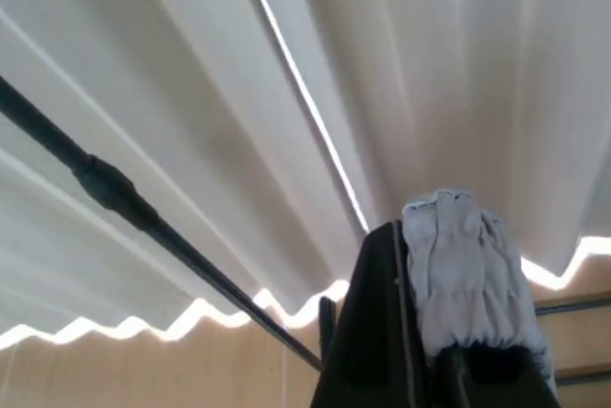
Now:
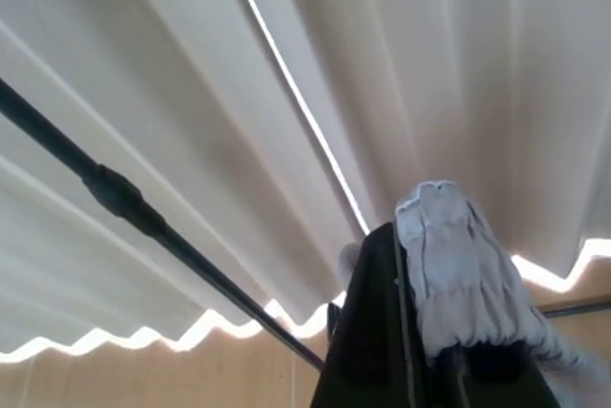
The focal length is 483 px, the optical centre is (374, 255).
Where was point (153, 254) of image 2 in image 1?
[143, 244]
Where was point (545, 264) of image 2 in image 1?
[541, 262]
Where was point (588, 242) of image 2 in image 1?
[584, 239]
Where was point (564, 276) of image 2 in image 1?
[559, 273]
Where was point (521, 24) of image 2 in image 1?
[532, 18]
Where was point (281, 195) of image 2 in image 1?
[277, 186]
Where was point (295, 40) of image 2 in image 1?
[300, 28]
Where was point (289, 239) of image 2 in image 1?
[283, 231]
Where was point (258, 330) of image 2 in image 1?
[247, 320]
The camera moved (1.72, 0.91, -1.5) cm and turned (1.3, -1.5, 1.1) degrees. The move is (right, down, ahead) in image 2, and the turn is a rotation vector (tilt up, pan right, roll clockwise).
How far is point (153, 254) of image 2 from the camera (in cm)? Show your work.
Match in image 1: (143, 244)
Lens distortion: small
With the camera's turn undone = (143, 244) rotated by (-1.3, 1.5, -1.1) degrees = (158, 259)
Shift in x = 158 - 153 = 5 px, too small to triangulate
Depth: about 91.9 cm
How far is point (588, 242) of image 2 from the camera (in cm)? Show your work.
Match in image 1: (584, 239)
Lens distortion: small
With the camera's turn undone = (584, 239) rotated by (-1.3, 1.5, -1.1) degrees = (599, 246)
Shift in x = 599 - 588 = 11 px
Pixels from centre = 599 - 374 = 225 px
Depth = (focal length * move right - pixels from centre * move ahead) / shift = (483 * 1.72 - 225 * (-1.5)) / 11 = (830.76 - (-337.5)) / 11 = 1168.26 / 11 = 106.2 cm
